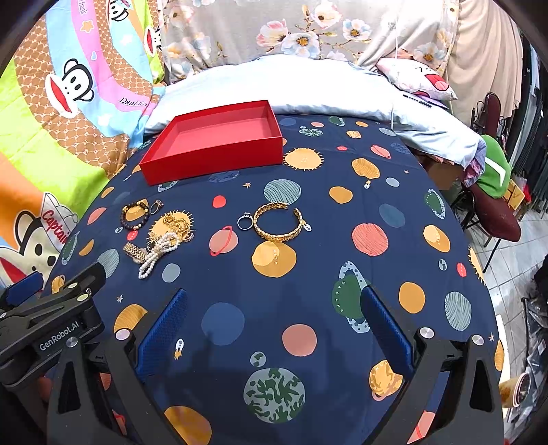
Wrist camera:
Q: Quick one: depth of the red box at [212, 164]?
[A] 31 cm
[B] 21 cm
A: A
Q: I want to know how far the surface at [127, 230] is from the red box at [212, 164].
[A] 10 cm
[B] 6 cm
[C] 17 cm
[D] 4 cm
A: C
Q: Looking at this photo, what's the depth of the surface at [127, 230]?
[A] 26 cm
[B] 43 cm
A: A
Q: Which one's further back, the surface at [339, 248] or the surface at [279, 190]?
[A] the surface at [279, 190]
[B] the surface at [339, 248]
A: A
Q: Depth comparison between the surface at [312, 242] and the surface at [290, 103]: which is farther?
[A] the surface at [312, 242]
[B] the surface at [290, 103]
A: B
